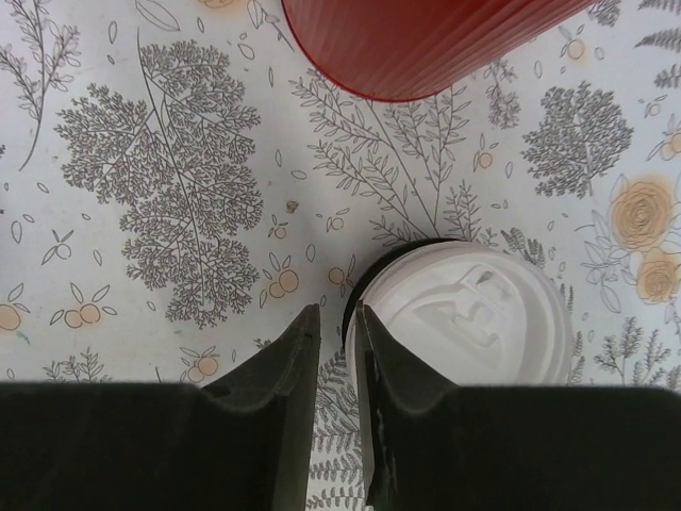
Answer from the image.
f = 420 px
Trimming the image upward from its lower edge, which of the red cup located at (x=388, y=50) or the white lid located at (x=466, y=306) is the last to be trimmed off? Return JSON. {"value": "the red cup"}
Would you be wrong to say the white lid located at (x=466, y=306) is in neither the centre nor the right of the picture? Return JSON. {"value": "yes"}
